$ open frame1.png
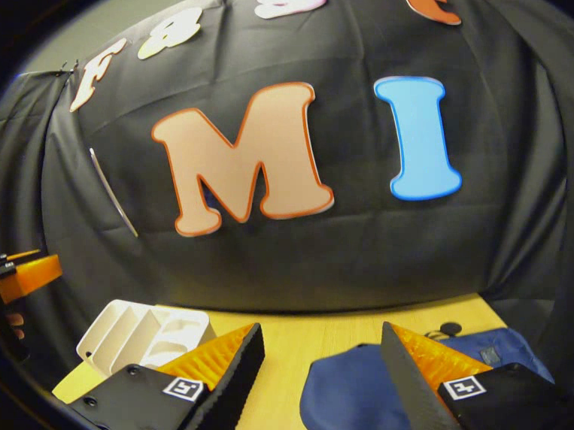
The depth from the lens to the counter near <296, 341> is 503 mm.
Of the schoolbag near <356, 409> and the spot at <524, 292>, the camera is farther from the spot at <524, 292>.
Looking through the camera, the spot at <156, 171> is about 510 mm away.
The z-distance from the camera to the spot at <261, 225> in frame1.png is 504 mm.
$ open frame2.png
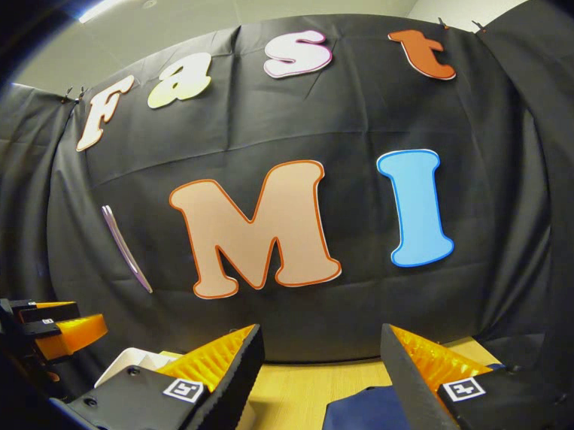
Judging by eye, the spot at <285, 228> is 508 mm from the camera.
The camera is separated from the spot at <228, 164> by 528 mm.
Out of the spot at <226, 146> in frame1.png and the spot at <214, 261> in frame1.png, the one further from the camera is the spot at <214, 261> in frame1.png.
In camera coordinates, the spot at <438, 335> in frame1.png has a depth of 387 mm.
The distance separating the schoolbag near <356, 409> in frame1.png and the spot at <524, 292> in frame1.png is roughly 596 mm.
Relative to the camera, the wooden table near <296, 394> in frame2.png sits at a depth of 451 mm.
